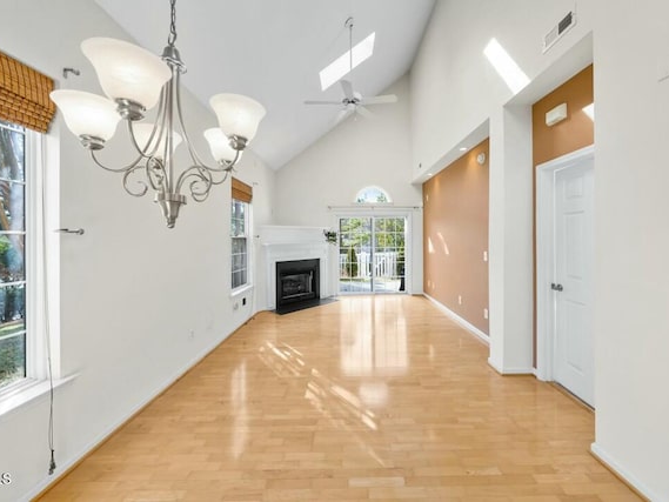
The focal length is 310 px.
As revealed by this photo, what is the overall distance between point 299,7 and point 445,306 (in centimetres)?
484

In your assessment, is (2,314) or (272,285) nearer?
(2,314)

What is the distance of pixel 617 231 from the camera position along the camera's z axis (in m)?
1.64

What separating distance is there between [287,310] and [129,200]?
3734 millimetres

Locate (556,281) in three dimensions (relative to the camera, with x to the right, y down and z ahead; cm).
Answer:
(201, 27, 268)

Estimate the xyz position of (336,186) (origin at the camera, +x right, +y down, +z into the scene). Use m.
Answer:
(0.07, -1.49, 7.02)

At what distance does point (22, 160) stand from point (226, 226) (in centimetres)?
256

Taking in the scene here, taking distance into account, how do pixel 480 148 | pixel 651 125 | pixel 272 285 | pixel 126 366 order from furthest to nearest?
pixel 272 285
pixel 480 148
pixel 126 366
pixel 651 125

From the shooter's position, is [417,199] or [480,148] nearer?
[480,148]

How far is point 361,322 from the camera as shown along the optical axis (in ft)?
16.0

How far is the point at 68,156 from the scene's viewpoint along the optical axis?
1.85 meters

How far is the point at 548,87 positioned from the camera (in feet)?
8.19

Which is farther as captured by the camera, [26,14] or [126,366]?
[126,366]

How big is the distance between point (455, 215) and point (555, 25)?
122 inches

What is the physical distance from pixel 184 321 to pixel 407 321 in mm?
3247

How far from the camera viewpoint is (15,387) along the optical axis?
65.4 inches

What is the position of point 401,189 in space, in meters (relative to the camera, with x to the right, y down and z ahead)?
(1.57, -1.41, 7.00)

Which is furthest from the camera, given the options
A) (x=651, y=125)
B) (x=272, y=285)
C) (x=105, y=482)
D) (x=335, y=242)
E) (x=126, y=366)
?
(x=335, y=242)

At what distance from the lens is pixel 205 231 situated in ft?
12.0

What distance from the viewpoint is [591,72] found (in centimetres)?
216

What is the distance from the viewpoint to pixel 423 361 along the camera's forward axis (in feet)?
10.8

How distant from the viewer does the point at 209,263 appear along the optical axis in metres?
3.77

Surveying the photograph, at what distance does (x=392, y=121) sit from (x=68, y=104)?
669 cm
